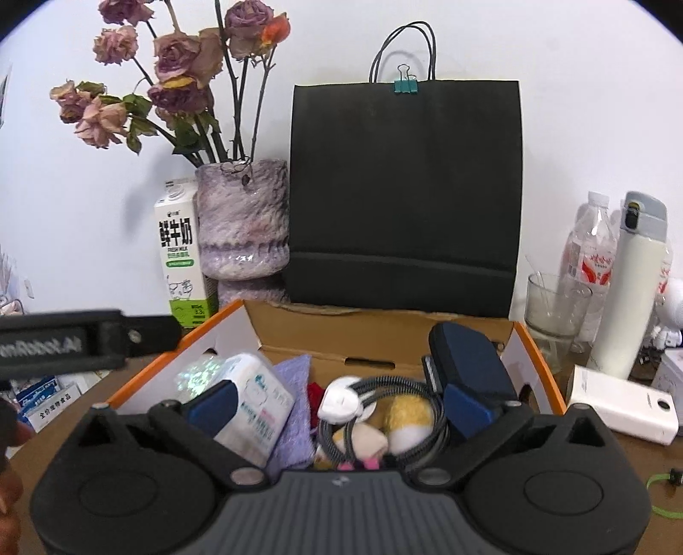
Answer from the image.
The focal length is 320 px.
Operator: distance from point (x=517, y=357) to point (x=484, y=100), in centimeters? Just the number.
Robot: 26.2
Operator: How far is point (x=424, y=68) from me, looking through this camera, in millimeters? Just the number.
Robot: 330
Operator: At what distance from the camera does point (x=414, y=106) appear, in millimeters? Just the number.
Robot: 278
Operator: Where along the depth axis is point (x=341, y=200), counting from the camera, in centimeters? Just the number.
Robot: 33.1
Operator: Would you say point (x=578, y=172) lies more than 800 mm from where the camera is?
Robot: no
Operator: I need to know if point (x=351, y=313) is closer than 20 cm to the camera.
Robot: no
